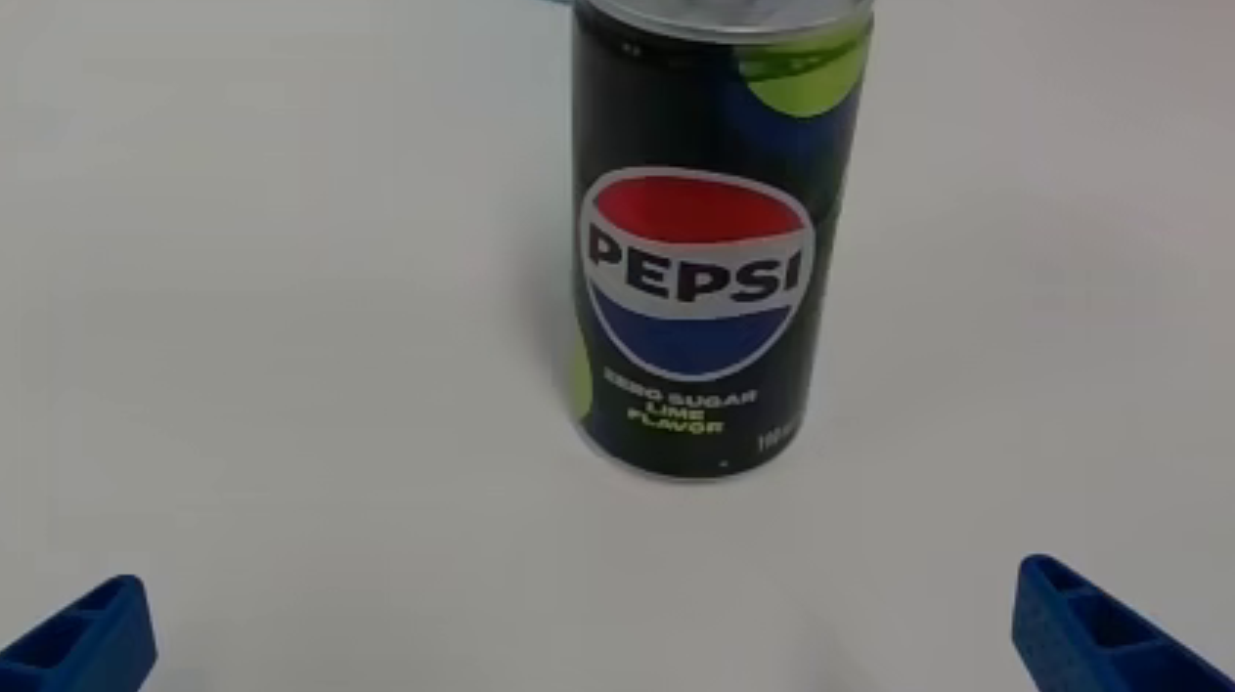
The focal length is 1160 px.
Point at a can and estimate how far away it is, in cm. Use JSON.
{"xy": [714, 98], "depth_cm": 18.4}
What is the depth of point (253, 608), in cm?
21.0
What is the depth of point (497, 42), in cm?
40.0
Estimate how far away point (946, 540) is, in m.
0.223
